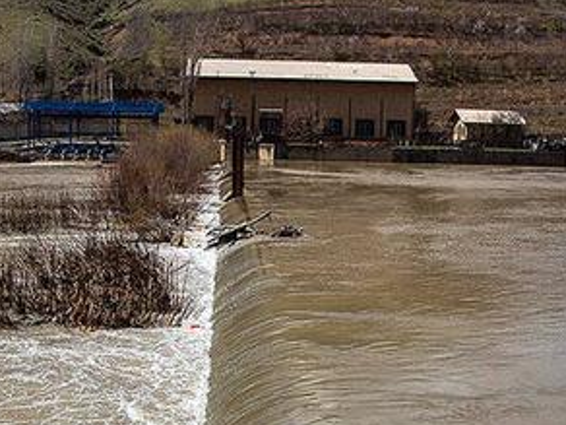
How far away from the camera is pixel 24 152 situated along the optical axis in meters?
61.4

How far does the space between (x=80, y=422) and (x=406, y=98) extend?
66.8 meters

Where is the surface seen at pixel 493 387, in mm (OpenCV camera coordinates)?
(2139, 1779, 10029)

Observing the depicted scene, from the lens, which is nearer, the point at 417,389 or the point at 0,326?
the point at 417,389

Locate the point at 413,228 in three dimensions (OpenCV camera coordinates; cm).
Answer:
(329, 40, 2491)

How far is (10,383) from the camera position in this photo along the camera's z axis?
1221 cm

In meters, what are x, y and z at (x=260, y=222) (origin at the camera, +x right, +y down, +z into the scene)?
(-0.57, 0.25, 24.91)

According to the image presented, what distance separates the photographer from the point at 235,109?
7291 cm

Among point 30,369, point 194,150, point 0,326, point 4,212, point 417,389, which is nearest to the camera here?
point 417,389

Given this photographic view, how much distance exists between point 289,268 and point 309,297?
279 centimetres

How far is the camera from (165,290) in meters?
16.6

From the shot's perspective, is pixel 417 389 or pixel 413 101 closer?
pixel 417 389

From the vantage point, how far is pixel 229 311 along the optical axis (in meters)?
15.4

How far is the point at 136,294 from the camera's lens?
16.3 m

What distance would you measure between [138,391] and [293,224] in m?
12.9

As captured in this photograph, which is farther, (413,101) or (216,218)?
(413,101)

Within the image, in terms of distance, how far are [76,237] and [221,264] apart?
4.81 meters

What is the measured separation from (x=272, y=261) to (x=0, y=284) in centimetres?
489

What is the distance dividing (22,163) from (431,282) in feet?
146

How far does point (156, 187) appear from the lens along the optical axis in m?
28.4

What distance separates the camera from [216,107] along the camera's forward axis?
2881 inches

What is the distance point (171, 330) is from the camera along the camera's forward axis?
15564 mm

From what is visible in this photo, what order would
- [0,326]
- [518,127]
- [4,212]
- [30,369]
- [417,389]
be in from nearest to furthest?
[417,389]
[30,369]
[0,326]
[4,212]
[518,127]
